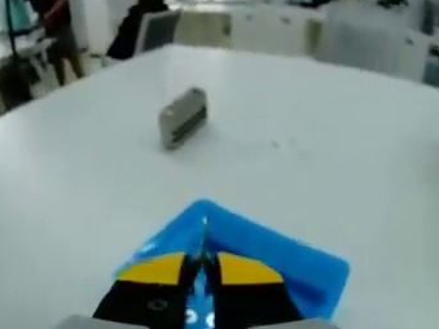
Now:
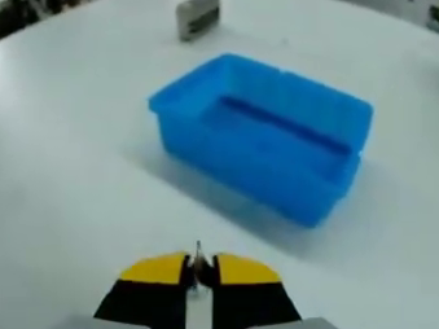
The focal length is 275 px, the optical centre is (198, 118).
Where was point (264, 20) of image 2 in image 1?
[256, 109]
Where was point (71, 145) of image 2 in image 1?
[54, 282]
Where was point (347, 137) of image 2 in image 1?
[323, 287]
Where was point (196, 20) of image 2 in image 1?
[180, 127]
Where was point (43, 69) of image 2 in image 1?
[28, 175]
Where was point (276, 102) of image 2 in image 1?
[253, 250]
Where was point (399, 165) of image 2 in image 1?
[378, 301]
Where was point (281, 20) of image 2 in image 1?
[274, 107]
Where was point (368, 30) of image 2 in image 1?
[367, 107]
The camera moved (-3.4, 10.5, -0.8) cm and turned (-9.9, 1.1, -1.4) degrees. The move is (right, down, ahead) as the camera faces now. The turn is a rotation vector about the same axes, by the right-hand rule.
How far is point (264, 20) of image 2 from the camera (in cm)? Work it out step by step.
Same point in image 1: (256, 109)
Lens distortion: too large to triangulate
Estimated depth ~ 57.3 cm
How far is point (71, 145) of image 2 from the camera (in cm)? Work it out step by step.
Same point in image 1: (54, 282)
Lens distortion: too large to triangulate
Estimated depth ~ 26.2 cm
